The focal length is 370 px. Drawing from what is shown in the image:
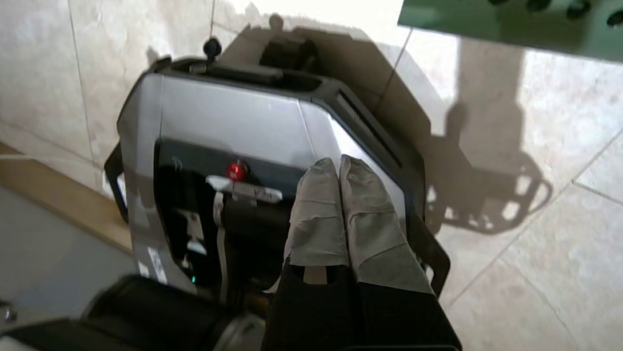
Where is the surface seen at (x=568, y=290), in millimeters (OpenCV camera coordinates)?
(497, 223, 711)

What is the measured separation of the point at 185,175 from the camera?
23.06 inches

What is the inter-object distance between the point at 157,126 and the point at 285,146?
7.86 inches

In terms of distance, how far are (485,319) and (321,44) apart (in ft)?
2.254

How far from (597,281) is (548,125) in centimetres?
33.1

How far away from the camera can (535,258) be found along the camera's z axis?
0.703 meters

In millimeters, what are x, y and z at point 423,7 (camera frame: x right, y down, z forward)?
(95, -144, 319)

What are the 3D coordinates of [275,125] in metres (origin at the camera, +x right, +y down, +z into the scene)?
(-0.045, -0.060, 0.447)

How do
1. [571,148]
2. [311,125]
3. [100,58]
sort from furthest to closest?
[100,58] → [571,148] → [311,125]

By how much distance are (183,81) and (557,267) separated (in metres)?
0.727

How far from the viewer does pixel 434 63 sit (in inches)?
23.46

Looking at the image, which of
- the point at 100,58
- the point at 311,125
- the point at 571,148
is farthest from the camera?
the point at 100,58

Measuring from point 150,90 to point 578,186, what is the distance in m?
0.674

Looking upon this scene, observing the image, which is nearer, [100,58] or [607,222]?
[607,222]

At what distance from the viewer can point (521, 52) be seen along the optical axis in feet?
1.789

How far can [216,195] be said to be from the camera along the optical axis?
2.000ft

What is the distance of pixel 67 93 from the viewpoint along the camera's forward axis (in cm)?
95.6

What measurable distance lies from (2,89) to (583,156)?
141.2cm

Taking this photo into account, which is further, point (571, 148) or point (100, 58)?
point (100, 58)

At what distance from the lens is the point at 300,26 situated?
0.645 metres

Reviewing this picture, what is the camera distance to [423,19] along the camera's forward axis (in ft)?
1.087

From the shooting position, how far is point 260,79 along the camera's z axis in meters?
0.453

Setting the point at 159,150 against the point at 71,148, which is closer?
the point at 159,150
